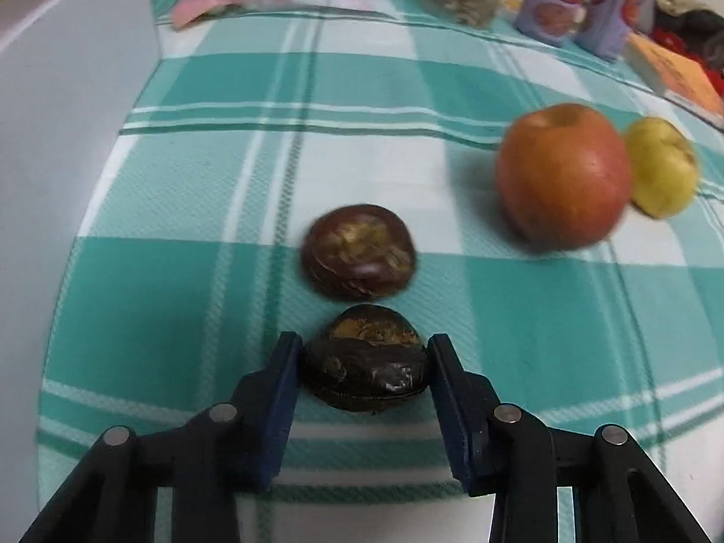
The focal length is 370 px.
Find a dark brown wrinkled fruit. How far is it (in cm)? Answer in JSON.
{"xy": [366, 367], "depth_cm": 9.9}
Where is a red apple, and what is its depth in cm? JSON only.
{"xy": [563, 177], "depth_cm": 12.4}
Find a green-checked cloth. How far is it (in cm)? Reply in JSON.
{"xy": [547, 331], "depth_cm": 14.0}
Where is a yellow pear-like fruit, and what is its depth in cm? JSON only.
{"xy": [663, 167], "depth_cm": 16.5}
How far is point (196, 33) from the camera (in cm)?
26.3
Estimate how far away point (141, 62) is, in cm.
19.9
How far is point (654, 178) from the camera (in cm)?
17.1
